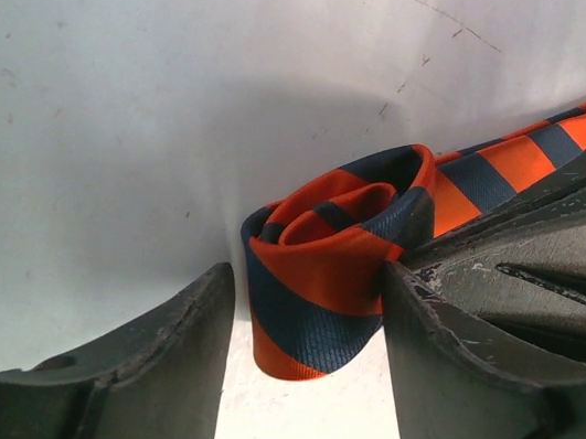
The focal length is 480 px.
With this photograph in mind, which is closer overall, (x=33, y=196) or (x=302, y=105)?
(x=33, y=196)

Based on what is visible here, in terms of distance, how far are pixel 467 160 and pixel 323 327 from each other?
98mm

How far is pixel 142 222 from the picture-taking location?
13.6cm

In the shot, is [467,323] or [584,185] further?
[584,185]

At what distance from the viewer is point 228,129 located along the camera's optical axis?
14.3cm

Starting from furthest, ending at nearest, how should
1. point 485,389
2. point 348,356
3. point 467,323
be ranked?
1. point 348,356
2. point 467,323
3. point 485,389

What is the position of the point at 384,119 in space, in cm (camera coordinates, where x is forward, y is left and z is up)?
(17.3, -3.4, 3.7)

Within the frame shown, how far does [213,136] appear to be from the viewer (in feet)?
0.461

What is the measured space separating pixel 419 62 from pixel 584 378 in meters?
0.153

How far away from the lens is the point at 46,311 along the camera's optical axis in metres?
0.128

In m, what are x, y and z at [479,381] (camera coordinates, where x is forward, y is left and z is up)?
(0.064, -0.025, -0.022)

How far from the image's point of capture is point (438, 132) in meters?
0.189

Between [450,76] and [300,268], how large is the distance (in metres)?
0.107

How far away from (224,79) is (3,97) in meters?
0.056

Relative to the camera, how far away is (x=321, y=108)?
15.8 cm

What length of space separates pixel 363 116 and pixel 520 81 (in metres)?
0.090

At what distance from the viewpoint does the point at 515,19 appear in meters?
0.197

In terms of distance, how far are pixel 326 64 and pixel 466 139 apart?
0.078m

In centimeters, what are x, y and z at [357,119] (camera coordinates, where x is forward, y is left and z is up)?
(16.6, -2.3, 3.5)

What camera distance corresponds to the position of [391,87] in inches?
6.73

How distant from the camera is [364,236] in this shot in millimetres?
135

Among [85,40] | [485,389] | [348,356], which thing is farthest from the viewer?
[348,356]

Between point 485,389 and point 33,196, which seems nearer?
point 485,389
